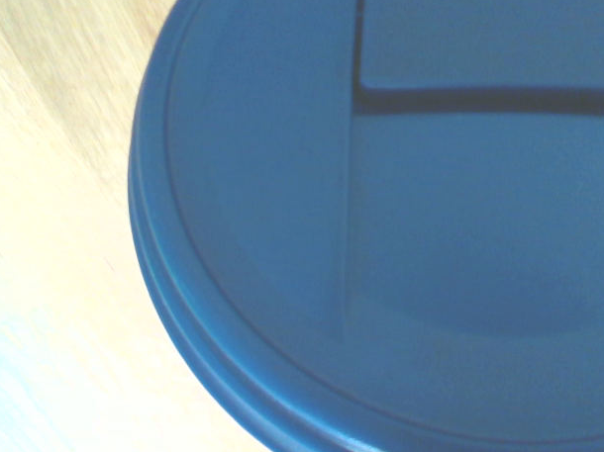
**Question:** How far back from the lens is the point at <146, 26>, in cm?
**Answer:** ~29.0 cm

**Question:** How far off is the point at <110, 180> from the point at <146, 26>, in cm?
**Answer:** ~8.6 cm

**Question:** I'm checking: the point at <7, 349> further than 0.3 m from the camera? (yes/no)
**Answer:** yes

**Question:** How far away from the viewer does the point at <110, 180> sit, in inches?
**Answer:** ~12.9 in

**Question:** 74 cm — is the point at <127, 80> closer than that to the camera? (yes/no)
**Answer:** yes

